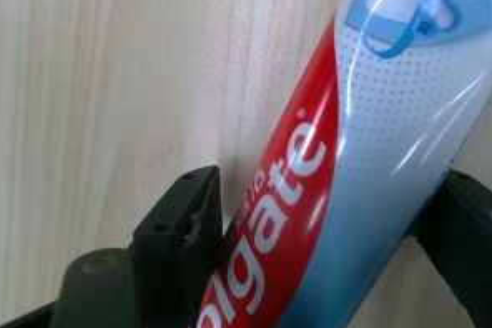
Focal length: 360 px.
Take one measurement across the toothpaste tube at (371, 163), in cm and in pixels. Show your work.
Physical size ≈ 3.8 cm
Opposite edges: (288, 106), (426, 201)
Apparent size = √((426 − 288)² + (201 − 106)²) = 168 px
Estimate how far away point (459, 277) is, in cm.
7.7
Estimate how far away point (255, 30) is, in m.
0.108
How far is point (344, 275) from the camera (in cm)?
8.1
